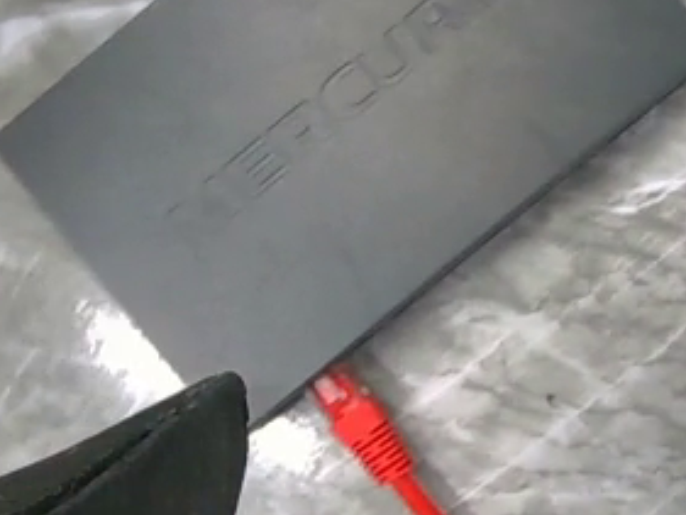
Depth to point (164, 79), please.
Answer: approx. 25 centimetres
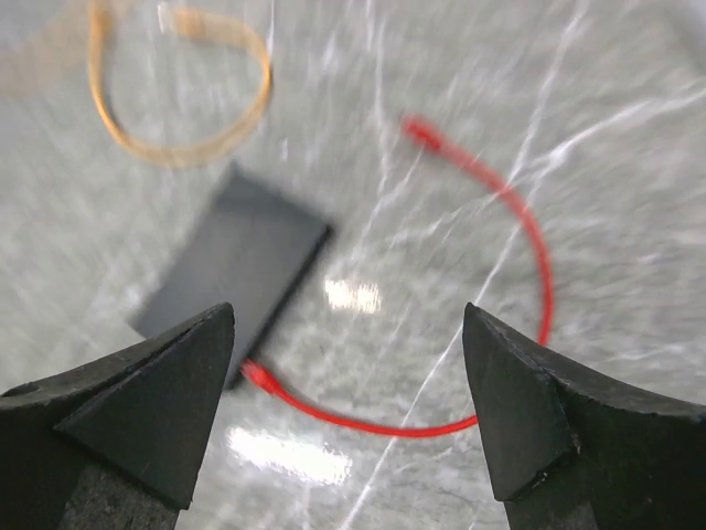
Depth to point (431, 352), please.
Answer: approx. 33 centimetres
